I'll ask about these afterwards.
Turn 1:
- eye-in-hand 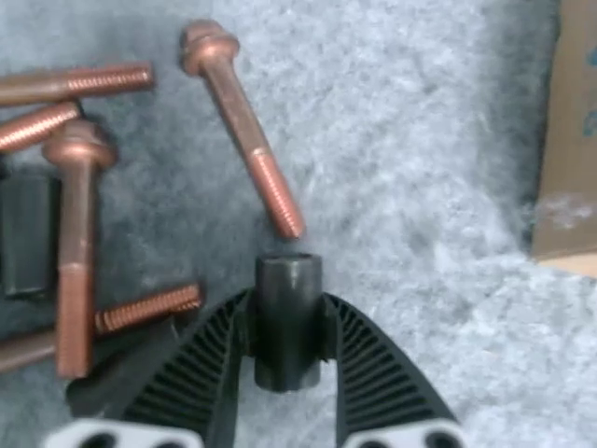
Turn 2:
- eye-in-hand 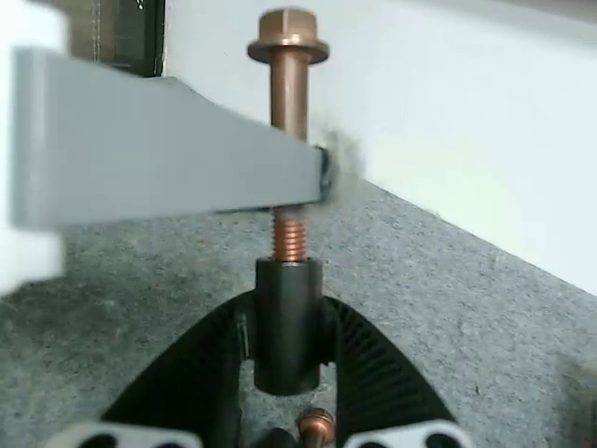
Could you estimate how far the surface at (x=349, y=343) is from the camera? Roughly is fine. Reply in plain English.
The surface at (x=349, y=343) sits about 0.11 m away.
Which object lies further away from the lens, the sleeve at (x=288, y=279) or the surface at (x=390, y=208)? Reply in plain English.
The surface at (x=390, y=208) sits farther back.
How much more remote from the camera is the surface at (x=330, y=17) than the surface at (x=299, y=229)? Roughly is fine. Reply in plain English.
0.38 m more distance.
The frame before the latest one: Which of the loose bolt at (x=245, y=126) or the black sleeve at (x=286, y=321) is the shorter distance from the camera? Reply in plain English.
The black sleeve is closer to the camera.
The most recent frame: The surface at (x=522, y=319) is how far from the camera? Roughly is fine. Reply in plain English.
About 0.36 m.
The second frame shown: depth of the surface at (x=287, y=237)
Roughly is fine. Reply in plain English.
It's roughly 0.12 m from the lens.
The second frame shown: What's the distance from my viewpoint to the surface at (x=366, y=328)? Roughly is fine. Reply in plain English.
Maybe 0.11 m.
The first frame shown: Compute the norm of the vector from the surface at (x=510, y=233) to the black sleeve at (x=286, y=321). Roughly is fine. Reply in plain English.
0.08 m or so.
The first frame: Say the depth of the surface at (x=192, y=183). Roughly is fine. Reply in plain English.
The surface at (x=192, y=183) sits about 0.14 m away.
